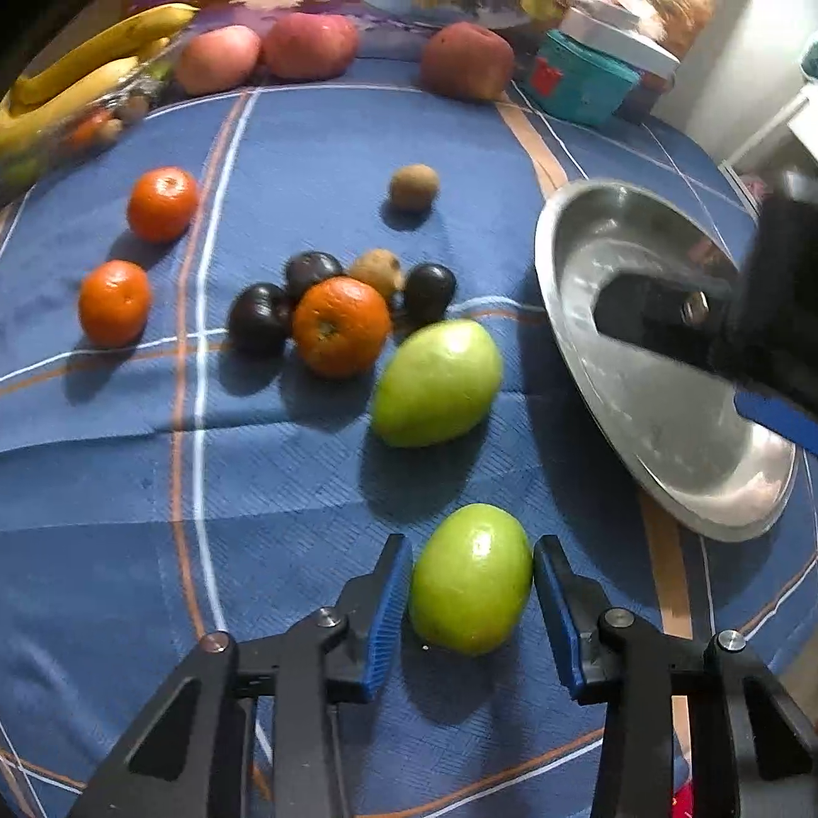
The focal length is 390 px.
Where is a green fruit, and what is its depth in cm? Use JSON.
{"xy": [471, 579], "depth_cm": 10.1}
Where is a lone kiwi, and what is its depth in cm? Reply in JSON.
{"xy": [414, 187], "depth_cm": 15.7}
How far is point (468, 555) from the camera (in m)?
0.105
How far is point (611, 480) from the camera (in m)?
0.172
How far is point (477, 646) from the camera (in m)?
0.102
